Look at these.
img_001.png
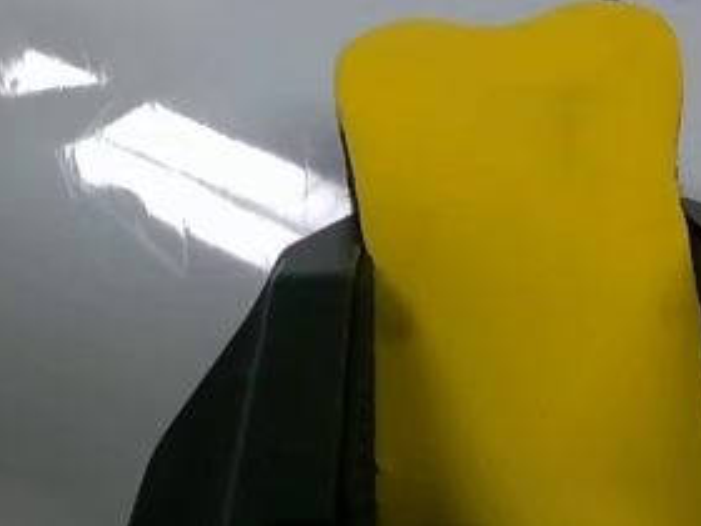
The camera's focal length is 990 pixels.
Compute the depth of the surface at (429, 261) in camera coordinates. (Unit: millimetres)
91
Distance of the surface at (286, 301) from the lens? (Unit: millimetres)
82
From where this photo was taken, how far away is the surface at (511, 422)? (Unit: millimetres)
85
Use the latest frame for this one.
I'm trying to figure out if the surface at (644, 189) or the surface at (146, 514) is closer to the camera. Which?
surface at (146, 514)
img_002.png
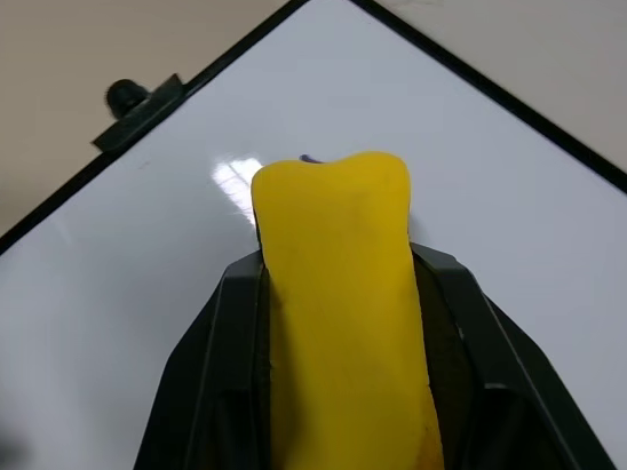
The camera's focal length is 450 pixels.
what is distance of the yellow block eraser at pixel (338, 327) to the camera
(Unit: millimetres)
85
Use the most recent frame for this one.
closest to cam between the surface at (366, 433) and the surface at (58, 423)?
surface at (366, 433)
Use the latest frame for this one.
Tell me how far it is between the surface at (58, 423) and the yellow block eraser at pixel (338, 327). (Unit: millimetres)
76
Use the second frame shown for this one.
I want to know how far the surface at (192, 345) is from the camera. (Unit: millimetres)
69
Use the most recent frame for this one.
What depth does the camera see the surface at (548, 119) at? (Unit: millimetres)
125
